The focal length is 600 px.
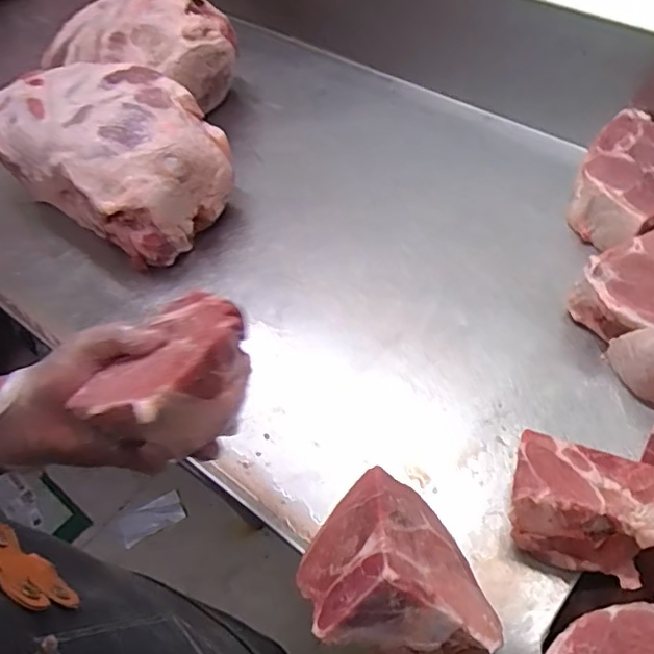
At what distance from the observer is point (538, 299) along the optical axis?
0.694m

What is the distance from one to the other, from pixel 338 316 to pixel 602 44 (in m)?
0.504

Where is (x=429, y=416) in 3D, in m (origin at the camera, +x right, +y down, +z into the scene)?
(0.108, 0.094, 0.616)

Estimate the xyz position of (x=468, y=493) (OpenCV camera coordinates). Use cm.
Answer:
(13.2, 15.6, 54.3)

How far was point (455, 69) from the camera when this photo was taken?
940mm

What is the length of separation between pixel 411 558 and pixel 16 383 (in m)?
0.307

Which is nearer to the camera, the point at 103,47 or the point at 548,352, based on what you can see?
the point at 548,352

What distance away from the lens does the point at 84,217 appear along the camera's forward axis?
809 mm

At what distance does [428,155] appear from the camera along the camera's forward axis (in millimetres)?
900

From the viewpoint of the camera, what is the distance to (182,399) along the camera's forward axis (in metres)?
0.405

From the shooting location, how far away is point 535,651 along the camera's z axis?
1.643 ft

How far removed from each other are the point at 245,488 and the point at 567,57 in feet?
2.341

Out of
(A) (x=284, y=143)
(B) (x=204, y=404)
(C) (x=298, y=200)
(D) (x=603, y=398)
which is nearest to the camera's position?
(B) (x=204, y=404)

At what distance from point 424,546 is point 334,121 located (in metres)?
0.733

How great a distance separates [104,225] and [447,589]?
1.989 ft

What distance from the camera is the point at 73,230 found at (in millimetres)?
919

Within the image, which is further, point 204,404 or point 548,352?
point 548,352

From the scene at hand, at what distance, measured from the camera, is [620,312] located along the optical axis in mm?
590

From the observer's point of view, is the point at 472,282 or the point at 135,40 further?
the point at 135,40

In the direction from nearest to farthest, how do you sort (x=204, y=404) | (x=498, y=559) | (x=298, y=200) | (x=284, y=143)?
(x=204, y=404) → (x=498, y=559) → (x=298, y=200) → (x=284, y=143)

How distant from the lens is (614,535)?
0.459 metres

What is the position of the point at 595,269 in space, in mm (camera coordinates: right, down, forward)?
(281, -60, 613)

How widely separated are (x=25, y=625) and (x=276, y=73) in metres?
0.922
